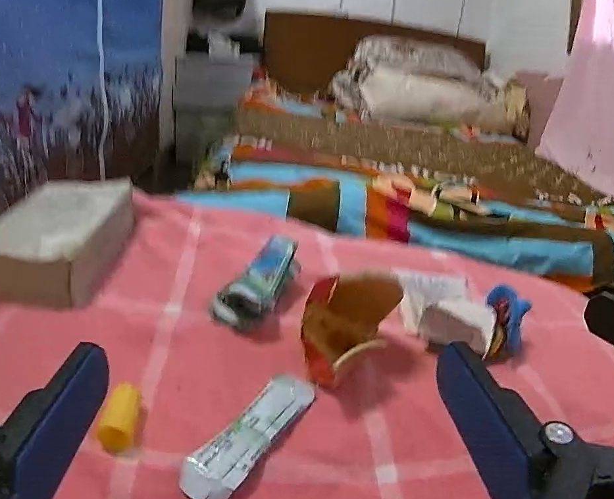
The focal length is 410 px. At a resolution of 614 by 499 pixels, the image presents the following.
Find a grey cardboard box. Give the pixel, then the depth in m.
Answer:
[55,241], 0.216 m

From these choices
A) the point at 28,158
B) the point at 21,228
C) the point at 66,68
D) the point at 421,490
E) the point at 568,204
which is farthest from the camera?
the point at 568,204

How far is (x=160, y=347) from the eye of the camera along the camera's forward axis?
0.649 feet

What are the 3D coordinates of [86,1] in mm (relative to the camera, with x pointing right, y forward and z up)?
(-561, 794, 649)

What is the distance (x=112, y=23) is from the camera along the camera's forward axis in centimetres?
96.8

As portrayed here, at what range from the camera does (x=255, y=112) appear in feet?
5.158

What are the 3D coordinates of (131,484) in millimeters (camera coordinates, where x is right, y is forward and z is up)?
(-65, 127, -92)

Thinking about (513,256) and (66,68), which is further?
(66,68)

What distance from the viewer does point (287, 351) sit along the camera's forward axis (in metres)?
0.209

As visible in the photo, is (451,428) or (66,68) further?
(66,68)

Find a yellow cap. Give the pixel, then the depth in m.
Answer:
(121, 417), 0.141 m

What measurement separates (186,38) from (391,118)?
124.4cm

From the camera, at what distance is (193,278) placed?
10.01 inches

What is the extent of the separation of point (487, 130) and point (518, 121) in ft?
0.707

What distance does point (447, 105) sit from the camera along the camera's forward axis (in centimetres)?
183.5

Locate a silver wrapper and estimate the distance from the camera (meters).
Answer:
(247,442), 0.147 meters

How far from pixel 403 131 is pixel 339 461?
1.617 meters

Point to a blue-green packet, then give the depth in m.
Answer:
[257,280], 0.233 m

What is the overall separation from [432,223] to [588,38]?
1519 millimetres

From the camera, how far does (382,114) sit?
1796mm

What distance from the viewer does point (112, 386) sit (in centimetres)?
16.9
